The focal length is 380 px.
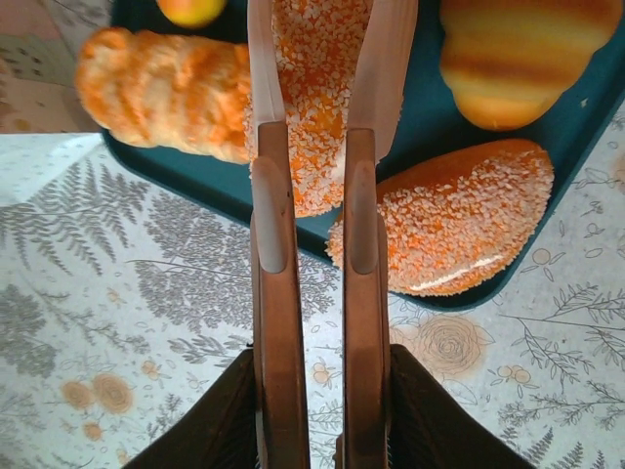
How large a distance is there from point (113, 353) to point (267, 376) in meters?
0.289

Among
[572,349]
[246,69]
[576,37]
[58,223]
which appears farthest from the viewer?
[58,223]

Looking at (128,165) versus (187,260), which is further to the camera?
(187,260)

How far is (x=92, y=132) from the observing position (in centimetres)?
23.9

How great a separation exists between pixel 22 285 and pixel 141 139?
0.208 meters

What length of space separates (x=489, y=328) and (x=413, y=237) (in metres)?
0.103

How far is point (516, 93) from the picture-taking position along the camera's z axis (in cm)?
15.9

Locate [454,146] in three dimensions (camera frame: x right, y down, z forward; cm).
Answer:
(7.5, -4.9, 20.2)

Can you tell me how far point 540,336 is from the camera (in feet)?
0.730

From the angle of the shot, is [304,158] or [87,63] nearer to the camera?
[304,158]

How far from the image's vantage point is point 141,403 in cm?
31.9

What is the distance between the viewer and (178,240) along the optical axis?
267 millimetres

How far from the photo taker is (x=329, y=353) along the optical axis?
0.261 metres

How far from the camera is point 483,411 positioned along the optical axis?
24.4 centimetres

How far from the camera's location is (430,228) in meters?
0.165

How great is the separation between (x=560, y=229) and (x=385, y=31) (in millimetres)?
161

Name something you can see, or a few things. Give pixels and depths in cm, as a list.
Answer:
- twisted roll [162,93]: 18.7 cm
- seeded loaf [313,127]: 14.5 cm
- ridged golden bun [533,59]: 15.0 cm

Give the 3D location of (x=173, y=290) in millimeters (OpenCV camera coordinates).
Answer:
(-104, 39, 280)
